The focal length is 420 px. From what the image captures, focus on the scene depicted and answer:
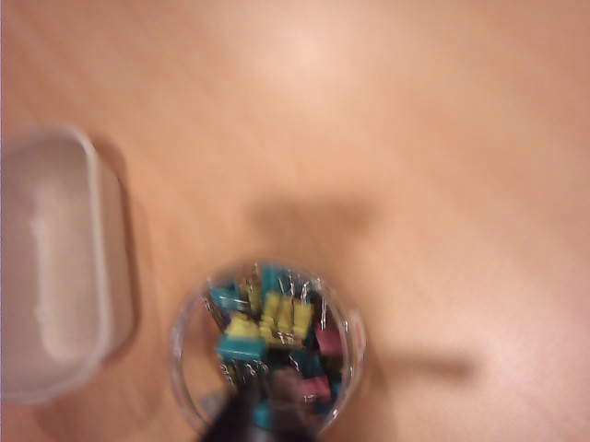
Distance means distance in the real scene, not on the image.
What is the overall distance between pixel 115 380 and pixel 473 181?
0.288 meters

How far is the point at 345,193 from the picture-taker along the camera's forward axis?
0.962ft

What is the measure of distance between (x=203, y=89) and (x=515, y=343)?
0.954 feet

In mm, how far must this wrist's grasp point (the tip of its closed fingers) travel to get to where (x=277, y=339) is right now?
144

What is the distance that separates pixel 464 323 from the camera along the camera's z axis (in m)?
0.255

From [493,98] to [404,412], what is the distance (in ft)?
0.690

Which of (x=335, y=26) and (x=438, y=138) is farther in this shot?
(x=335, y=26)

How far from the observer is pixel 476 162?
0.275m

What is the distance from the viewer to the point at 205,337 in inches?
11.72

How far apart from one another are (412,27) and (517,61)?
3.05 inches

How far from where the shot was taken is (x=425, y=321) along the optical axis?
26.1 cm

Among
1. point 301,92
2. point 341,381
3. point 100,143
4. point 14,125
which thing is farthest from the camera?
point 14,125

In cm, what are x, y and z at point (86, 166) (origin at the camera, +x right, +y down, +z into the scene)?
(-17.0, -4.3, 33.5)

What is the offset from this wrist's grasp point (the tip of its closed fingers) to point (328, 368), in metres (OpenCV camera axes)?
(0.025, 0.047, 0.142)

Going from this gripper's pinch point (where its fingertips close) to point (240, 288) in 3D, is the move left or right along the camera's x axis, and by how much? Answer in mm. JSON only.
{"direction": "left", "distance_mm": 27}

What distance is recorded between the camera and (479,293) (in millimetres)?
257

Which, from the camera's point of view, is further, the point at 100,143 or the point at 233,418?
the point at 100,143

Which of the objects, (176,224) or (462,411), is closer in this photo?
(462,411)

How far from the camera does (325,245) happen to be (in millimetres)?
289

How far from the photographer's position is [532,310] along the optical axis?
24.7cm

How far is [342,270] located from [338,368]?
0.220 feet

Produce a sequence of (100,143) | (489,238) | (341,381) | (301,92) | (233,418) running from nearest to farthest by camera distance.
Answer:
(233,418)
(341,381)
(489,238)
(301,92)
(100,143)

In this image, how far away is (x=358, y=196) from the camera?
290 millimetres

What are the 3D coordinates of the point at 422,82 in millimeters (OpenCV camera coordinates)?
(86, -97, 298)

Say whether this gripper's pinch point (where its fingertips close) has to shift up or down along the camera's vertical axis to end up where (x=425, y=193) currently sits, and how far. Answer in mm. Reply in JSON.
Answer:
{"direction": "up", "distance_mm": 54}

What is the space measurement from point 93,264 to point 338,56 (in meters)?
0.249

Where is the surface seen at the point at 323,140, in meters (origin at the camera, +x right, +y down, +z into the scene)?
(0.017, -0.058, 0.307)
